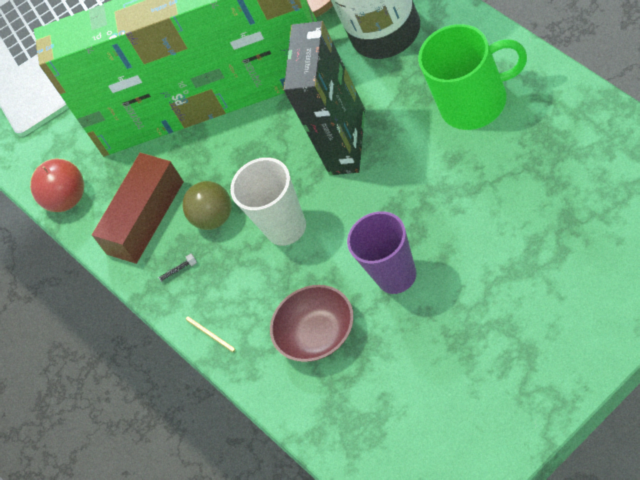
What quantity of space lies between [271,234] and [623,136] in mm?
407

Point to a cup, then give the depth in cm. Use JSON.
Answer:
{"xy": [383, 251], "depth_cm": 208.0}

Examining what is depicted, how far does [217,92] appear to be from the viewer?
224.6 cm

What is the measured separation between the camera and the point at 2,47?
7.998ft

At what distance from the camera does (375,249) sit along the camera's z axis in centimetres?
207.2

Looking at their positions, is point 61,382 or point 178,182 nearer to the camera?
point 178,182

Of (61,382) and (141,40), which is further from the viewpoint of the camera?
(61,382)

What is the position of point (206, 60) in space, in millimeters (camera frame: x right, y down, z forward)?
(-132, -209, 2197)

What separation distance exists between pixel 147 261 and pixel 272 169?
0.199 meters

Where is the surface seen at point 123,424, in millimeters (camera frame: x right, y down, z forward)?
(-306, 287, 2944)

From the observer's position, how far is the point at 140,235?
2.194m

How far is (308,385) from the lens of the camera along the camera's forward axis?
2.045 metres

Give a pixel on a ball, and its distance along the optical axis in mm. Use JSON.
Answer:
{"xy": [207, 205], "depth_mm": 2151}

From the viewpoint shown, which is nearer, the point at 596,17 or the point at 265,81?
the point at 265,81

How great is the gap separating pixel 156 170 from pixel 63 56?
0.173 m

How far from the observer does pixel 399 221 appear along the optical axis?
6.626ft

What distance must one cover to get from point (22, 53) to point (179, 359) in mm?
720

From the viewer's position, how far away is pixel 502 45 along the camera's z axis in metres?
2.105

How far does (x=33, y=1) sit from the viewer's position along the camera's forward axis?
8.082 feet
